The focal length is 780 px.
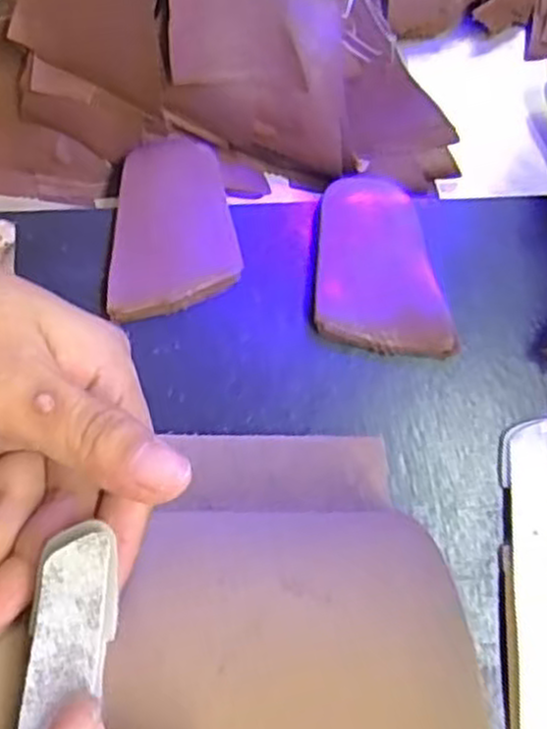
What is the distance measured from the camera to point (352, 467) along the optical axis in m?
0.347

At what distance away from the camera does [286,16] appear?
1.135 ft

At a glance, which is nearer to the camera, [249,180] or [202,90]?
[202,90]

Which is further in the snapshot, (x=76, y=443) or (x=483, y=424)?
(x=483, y=424)

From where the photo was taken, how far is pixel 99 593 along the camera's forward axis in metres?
0.208

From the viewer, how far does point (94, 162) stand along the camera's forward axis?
1.249 feet

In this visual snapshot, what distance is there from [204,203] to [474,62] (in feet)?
0.583

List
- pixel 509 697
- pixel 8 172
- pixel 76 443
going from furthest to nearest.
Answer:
pixel 8 172
pixel 509 697
pixel 76 443

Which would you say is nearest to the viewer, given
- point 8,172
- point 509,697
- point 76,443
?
point 76,443

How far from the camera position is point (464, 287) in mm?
369

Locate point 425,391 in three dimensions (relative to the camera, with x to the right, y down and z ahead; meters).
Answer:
(0.068, 0.011, 0.363)

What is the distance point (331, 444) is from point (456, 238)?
115mm

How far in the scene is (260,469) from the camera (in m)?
0.342

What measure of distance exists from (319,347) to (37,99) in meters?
0.184

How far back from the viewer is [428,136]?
383 millimetres

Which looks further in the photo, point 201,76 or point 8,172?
point 8,172

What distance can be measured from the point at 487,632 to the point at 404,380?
0.108 m

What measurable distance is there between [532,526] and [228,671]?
175 millimetres

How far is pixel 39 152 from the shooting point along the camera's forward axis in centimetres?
38.1

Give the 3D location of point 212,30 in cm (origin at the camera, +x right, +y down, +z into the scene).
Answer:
(-2.7, -15.1, 33.5)

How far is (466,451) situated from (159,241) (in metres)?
0.167

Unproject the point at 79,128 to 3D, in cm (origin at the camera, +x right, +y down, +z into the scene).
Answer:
(-9.8, -11.9, 37.1)

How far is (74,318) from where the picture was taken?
225mm
